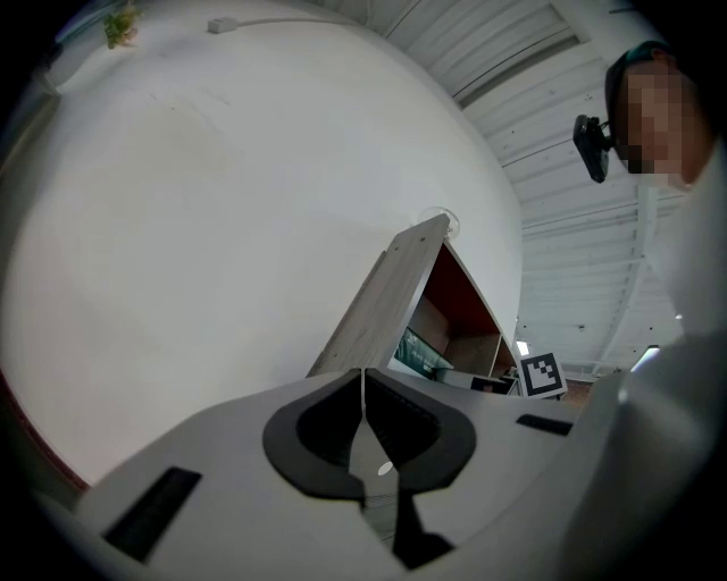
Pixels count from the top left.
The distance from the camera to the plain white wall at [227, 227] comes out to twenty-one centimetres.
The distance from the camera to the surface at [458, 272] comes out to twenty-seven centimetres.
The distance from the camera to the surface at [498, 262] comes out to sixty-nine centimetres.
